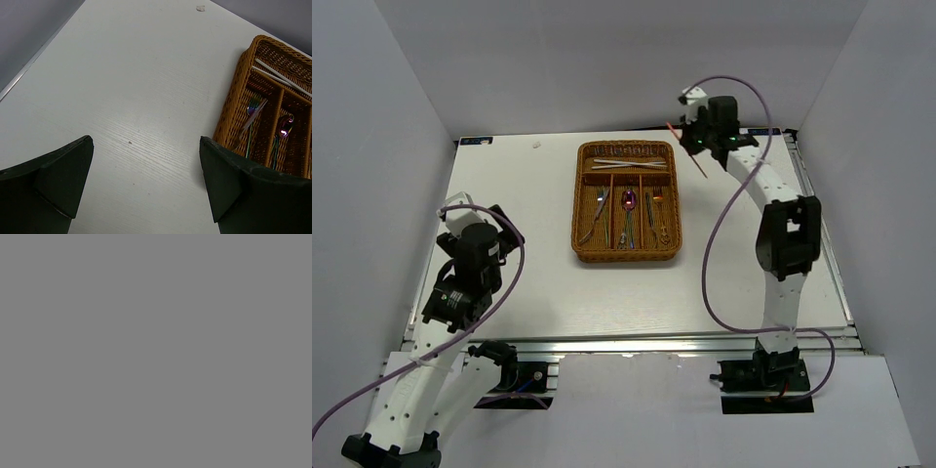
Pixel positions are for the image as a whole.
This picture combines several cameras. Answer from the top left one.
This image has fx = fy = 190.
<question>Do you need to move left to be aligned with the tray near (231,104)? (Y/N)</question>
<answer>N.</answer>
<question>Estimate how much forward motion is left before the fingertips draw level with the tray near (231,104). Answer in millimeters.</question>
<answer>About 197 mm.</answer>
